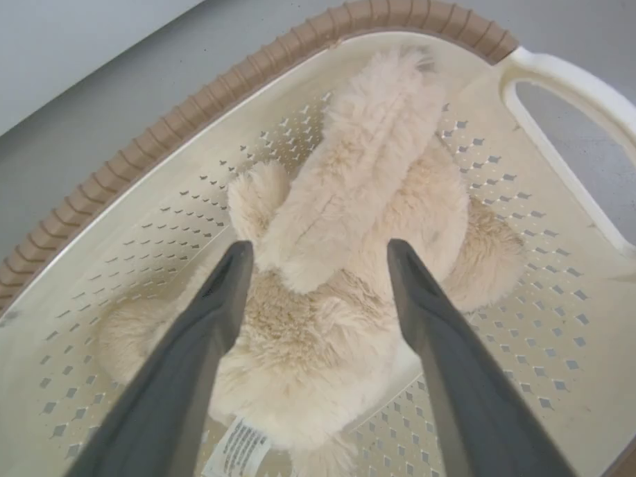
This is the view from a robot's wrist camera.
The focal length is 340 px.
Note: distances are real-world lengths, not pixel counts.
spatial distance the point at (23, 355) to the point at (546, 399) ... 0.279 m
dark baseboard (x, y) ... Not in frame
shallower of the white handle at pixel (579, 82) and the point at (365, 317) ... The white handle at pixel (579, 82)
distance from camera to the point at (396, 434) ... 0.246 m
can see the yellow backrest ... False
